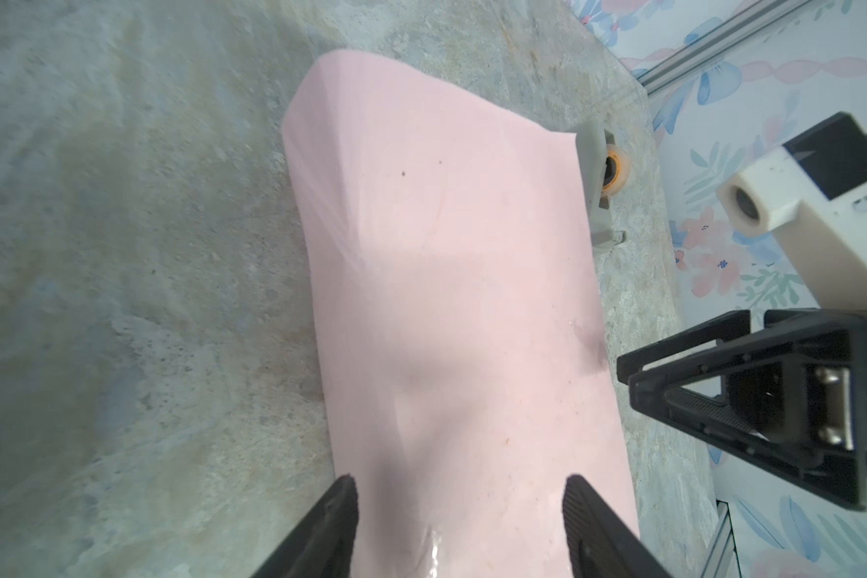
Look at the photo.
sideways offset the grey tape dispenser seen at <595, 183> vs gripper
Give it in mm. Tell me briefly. For the grey tape dispenser seen at <595, 183>: 127 millimetres right.
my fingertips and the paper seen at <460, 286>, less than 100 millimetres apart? Yes
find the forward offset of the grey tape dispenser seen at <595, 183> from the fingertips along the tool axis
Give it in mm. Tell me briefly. 259 millimetres forward.
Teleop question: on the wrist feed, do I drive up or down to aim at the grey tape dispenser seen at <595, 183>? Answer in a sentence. I'd say up.
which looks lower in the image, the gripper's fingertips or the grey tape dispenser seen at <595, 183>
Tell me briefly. The gripper's fingertips are lower in the image.
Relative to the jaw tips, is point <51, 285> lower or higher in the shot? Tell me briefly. In the shot, point <51, 285> appears higher than the jaw tips.
